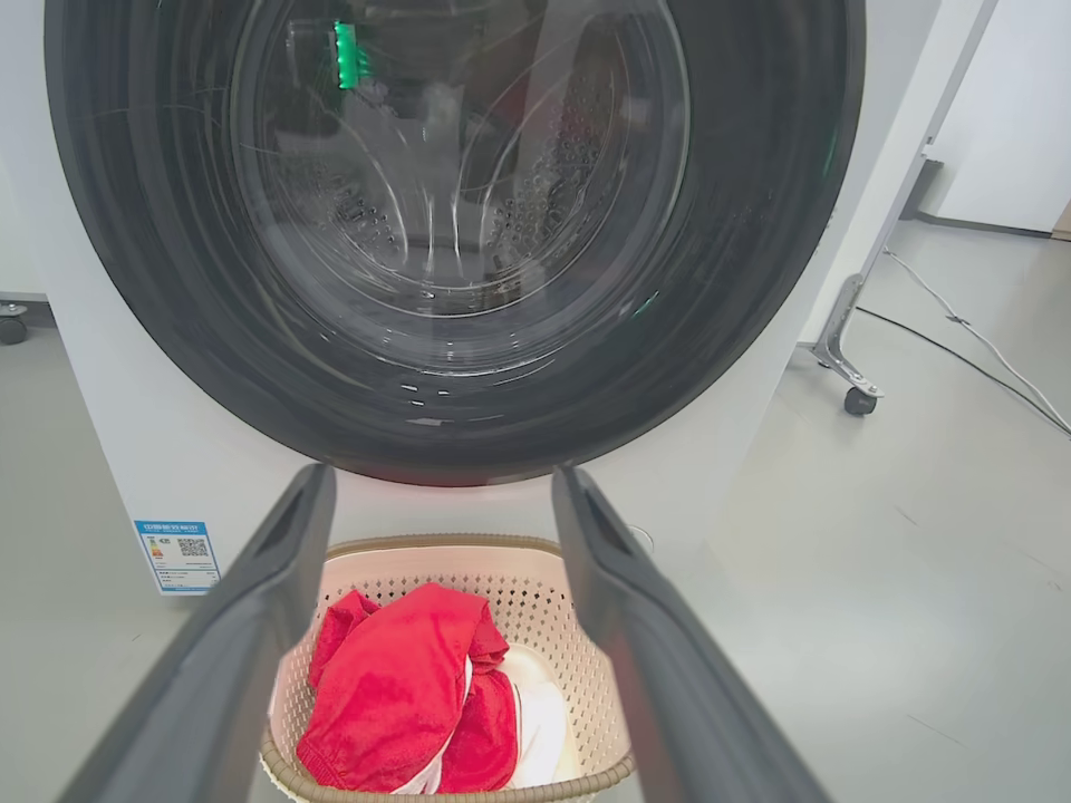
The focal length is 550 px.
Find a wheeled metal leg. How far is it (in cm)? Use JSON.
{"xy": [827, 358], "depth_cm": 114.6}
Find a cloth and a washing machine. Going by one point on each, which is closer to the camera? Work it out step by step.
Cloth: pixel (415, 706), depth: about 39.9 cm
Washing machine: pixel (257, 176), depth: about 35.3 cm
Compare the depths: 35.3 < 39.9
Closer to the camera: washing machine
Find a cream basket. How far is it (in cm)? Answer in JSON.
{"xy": [500, 567], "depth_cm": 51.2}
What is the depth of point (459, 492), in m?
0.493
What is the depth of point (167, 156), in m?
0.323
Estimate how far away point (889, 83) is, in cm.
32.0
